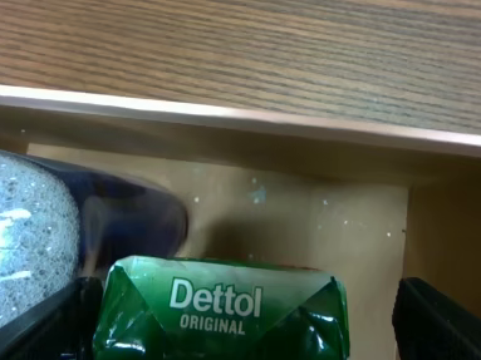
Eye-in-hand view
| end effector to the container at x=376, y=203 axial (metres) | 0.082 |
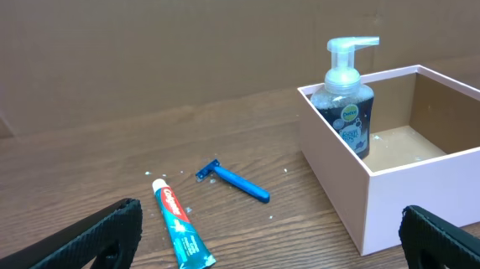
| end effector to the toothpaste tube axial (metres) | 0.109 |
